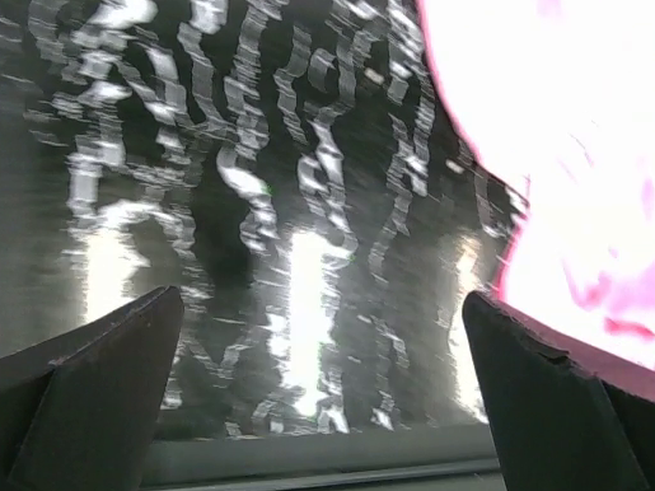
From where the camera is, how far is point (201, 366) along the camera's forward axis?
0.33 metres

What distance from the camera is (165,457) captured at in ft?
1.08

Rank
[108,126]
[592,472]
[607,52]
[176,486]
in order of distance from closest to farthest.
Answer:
[592,472] < [108,126] < [176,486] < [607,52]

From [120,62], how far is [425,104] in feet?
0.69

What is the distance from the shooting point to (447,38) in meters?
0.37

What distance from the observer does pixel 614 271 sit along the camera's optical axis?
40.2cm

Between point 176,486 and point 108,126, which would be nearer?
point 108,126

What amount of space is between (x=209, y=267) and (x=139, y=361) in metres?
0.21

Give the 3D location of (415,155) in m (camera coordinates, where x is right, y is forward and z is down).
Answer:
(0.065, 0.364, -0.066)

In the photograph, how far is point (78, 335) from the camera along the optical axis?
10.6cm

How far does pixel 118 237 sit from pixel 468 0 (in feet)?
1.00

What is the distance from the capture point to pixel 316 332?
0.35 metres

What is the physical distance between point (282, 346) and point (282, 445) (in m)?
0.07

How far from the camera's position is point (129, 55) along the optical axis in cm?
31.3

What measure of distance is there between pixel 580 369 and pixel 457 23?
347mm

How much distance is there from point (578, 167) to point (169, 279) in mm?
326

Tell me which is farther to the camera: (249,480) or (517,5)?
(517,5)

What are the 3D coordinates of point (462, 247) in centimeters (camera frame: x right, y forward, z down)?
(10.2, 37.6, 0.1)

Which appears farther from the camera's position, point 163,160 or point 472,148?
point 472,148

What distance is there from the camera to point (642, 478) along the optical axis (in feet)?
0.22

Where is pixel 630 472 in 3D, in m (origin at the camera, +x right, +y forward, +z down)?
(0.043, 0.070, 0.032)

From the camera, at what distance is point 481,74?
0.37 meters

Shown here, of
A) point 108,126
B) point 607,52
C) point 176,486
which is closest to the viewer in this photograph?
point 108,126
